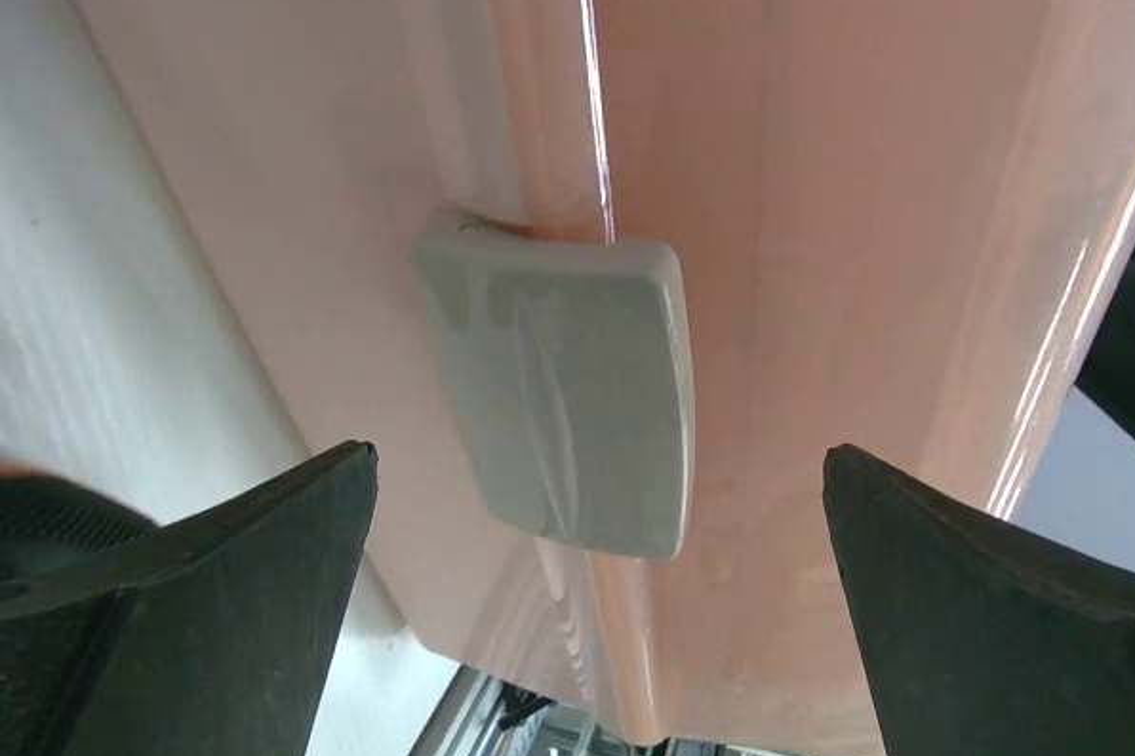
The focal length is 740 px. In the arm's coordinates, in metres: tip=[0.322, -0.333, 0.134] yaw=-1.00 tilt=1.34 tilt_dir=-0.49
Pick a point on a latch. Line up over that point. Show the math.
Latch: at (564, 383)
Going straight down, the gripper lands at: (114, 391)
Error right in the image: about 0.009 m
Error up in the image: about 0.011 m
Image right, in the arm's axes = (cos(yaw), sin(yaw)) = (cos(-1.00), sin(-1.00)) = (0.540, -0.841)
Image up, in the arm's axes = (-sin(yaw), cos(yaw)) = (0.841, 0.540)
Move = error right * image right + error up * image up = 0.009 * (0.540, -0.841) + 0.011 * (0.841, 0.540) = (0.014, -0.002) m
Goal = tip + move = (0.322, -0.333) + (0.014, -0.002) = (0.336, -0.335) m
Distance to move = sqrt(0.014^2 + (-0.002)^2) = 0.014 m
Lined up before the move (within 0.02 m)? 0.014 < 0.02, so yes
